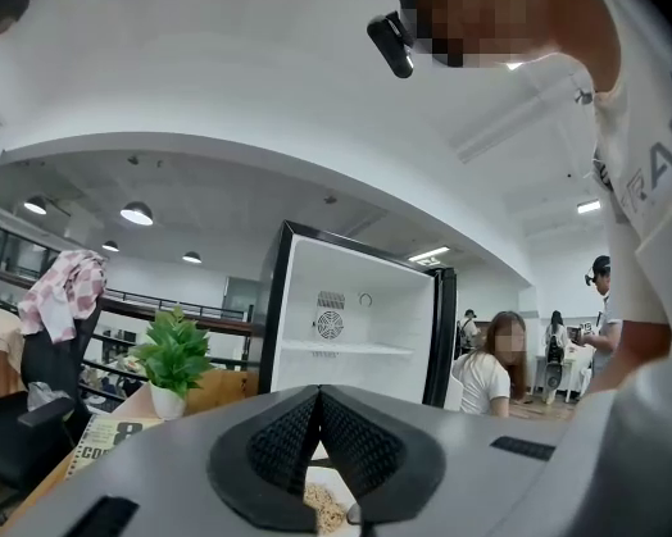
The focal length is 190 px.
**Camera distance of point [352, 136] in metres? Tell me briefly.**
Estimated at 1.61 m.

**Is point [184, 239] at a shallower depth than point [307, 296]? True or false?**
False

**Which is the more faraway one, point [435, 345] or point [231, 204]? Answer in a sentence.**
Point [231, 204] is deeper.

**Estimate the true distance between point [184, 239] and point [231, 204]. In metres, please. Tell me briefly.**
Roughly 1.99 m in a straight line.

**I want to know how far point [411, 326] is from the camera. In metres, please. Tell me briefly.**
Maybe 0.50 m.

